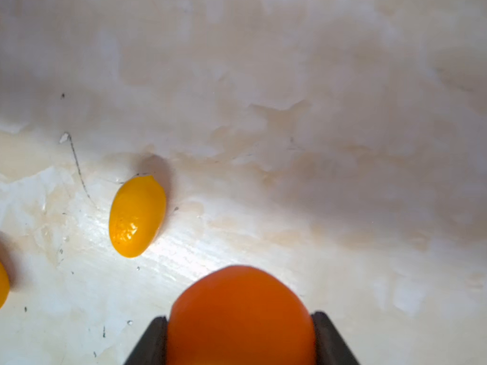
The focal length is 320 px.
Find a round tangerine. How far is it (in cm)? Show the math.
Position in the image: (241, 332)
Opposite edges: (166, 354), (315, 354)
Size in pixels = 315 - 166 = 149 px
True size ≈ 3.8 cm
Distance = focal length · true size / size in pixels = 320 · 3.8 / 149 = 8.2 cm
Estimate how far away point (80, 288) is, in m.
0.179
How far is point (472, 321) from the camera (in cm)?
14.7
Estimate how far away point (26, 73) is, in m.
0.174
